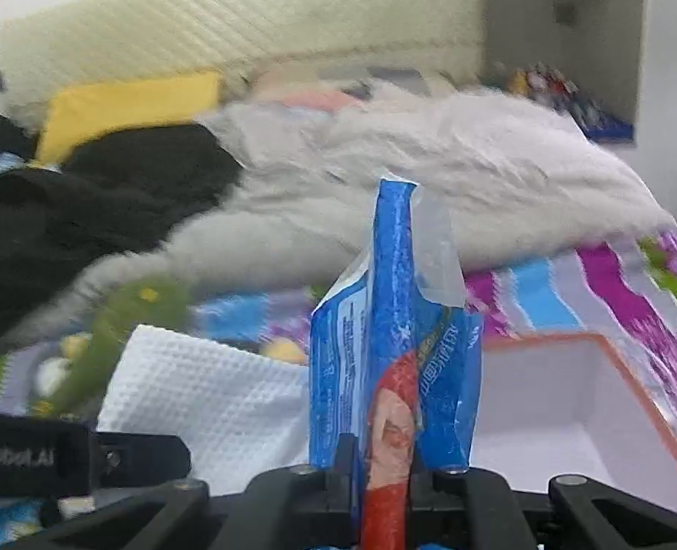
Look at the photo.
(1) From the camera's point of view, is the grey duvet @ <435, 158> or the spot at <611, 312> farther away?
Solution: The grey duvet @ <435, 158>
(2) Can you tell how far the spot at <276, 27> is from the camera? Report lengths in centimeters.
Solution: 176.4cm
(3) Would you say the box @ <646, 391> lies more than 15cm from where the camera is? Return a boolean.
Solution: True
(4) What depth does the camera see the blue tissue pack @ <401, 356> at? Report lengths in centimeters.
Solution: 12.6cm
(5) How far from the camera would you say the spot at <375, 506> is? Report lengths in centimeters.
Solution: 10.2cm
